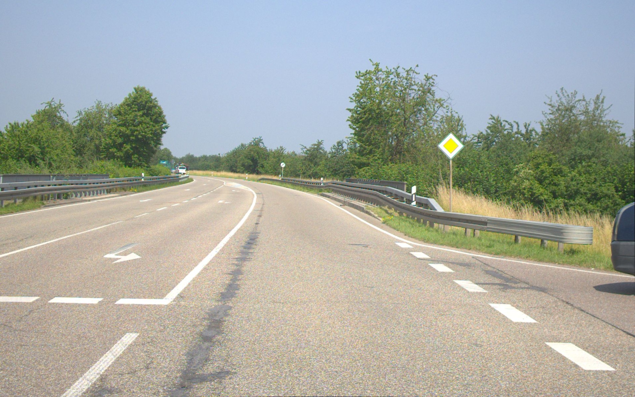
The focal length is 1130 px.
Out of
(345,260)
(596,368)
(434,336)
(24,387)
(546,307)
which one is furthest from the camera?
(345,260)

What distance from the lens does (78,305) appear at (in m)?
11.6

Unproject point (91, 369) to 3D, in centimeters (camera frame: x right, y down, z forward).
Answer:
(-161, 125, 813)

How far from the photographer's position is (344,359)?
8.80 meters

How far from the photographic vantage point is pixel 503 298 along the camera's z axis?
13.0m

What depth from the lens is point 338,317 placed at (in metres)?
11.0

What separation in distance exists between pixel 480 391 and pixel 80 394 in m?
2.65

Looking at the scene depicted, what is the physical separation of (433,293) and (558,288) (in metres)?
2.03

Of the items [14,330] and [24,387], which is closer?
[24,387]

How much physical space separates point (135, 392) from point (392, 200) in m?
32.9

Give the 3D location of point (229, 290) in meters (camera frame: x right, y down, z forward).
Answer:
(-1.01, 1.11, 13.20)

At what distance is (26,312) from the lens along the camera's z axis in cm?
1108

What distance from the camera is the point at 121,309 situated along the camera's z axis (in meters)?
11.4

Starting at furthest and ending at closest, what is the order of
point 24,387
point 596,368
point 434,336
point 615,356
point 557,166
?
1. point 557,166
2. point 434,336
3. point 615,356
4. point 596,368
5. point 24,387

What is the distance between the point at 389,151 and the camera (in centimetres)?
7107

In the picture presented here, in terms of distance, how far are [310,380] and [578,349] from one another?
9.19ft

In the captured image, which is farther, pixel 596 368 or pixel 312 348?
pixel 312 348

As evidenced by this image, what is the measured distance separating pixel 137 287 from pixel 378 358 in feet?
17.0

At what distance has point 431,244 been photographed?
21.9 metres

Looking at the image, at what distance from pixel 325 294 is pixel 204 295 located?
1391 millimetres

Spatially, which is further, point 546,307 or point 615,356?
point 546,307

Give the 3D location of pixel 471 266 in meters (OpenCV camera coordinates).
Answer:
(2.36, 1.09, 17.20)

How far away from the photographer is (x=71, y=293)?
12.6 m
